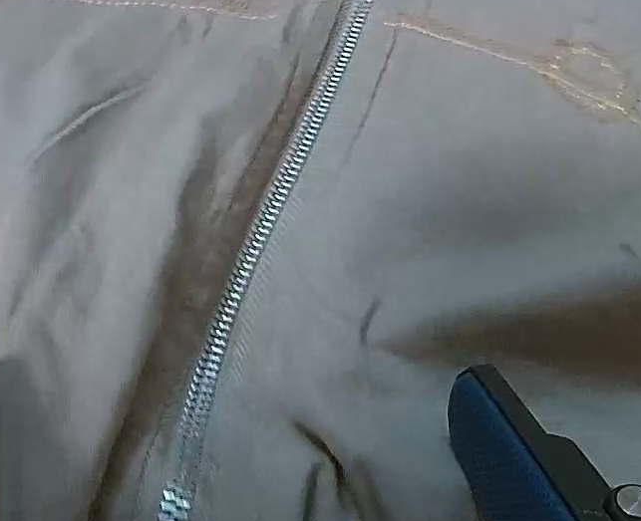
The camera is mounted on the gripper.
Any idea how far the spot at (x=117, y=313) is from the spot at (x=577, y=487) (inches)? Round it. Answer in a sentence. The Euclidean distance from the spot at (x=117, y=313) to the spot at (x=577, y=487) measures 4 inches.
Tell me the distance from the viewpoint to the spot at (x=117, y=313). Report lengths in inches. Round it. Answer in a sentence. The range from the camera to the spot at (x=117, y=313) is 5 inches.
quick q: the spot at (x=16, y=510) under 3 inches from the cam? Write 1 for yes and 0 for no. 0
